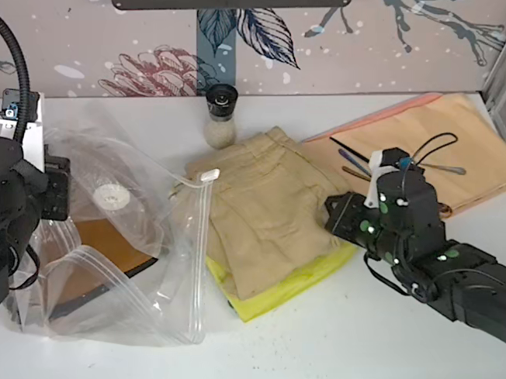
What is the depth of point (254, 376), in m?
0.862
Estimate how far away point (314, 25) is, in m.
1.181
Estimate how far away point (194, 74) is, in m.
1.250
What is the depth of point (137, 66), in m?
1.234
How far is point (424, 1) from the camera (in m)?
1.137
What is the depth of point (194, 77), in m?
1.251
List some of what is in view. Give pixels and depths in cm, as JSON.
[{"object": "black lid pepper grinder", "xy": [221, 97], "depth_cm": 107.8}]
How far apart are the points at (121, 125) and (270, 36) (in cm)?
36.8
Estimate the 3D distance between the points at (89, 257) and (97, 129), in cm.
51.8
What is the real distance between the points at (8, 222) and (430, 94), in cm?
100.9
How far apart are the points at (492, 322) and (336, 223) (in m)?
0.241
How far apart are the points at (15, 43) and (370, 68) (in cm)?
91.9
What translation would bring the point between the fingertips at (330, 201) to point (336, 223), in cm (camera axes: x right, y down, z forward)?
-1.9, 2.0, -11.0
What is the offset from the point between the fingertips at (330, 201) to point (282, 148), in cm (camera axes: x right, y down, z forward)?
-6.2, -8.2, 9.3
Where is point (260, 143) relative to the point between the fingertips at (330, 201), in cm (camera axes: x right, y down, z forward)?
-9.6, -9.0, 12.6
